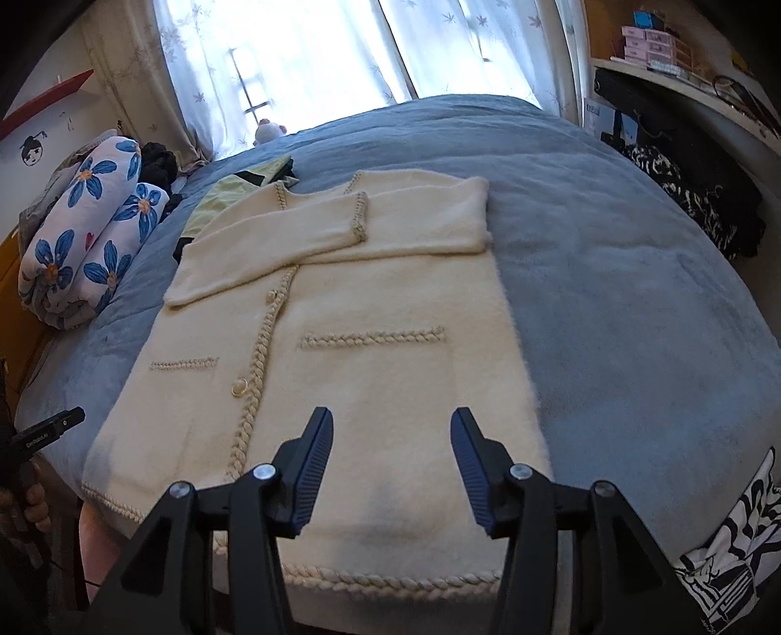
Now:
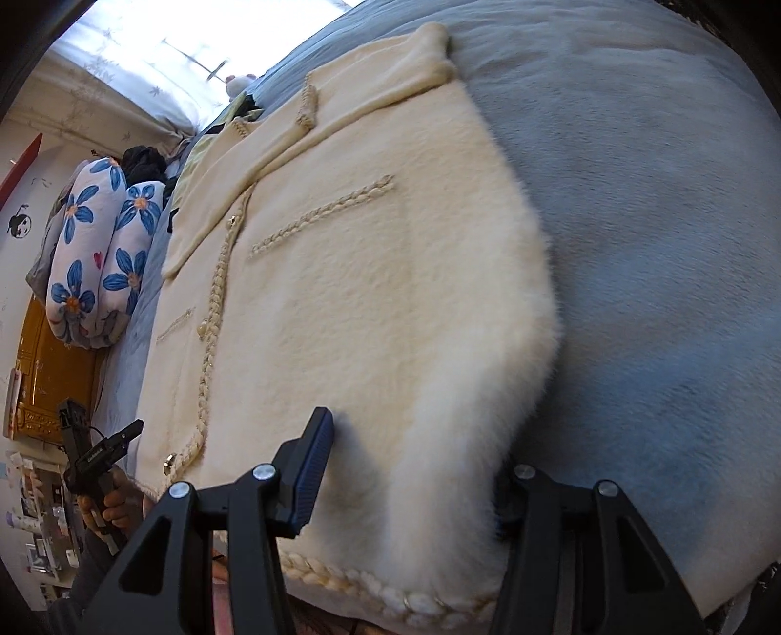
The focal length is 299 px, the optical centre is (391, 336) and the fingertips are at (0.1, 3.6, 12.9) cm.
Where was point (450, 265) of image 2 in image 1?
[482, 404]
